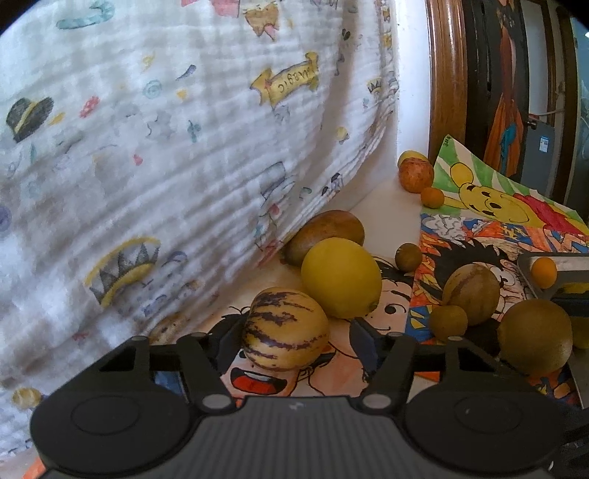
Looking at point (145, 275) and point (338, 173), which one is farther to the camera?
point (338, 173)

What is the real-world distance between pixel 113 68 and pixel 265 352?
0.486 feet

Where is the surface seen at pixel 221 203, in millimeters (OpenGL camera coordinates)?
(-39, 27, -134)

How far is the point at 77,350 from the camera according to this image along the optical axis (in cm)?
8.0

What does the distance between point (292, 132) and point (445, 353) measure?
15.0 centimetres

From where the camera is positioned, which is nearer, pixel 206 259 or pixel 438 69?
pixel 206 259

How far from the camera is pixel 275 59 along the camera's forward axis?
0.419 feet

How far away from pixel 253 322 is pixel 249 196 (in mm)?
70

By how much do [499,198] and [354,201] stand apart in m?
0.30

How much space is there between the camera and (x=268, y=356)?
138mm

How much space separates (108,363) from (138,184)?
6.7cm

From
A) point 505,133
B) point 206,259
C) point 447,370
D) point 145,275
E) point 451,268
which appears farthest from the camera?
point 505,133

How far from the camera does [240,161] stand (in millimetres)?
136

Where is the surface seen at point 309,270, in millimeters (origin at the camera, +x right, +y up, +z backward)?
(8, -10, -187)

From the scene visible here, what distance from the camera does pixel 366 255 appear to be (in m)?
0.19

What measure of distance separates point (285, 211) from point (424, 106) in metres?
0.45

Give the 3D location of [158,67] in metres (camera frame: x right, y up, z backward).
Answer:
(-0.055, 0.075, -0.079)

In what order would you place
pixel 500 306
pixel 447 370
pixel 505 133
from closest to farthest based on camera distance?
pixel 447 370 < pixel 500 306 < pixel 505 133

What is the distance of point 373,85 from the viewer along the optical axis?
0.832 feet

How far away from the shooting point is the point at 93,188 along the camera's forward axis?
2.99 inches

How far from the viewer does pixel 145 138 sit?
8.7cm

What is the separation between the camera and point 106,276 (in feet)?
0.29

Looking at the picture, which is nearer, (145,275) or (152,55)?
(152,55)
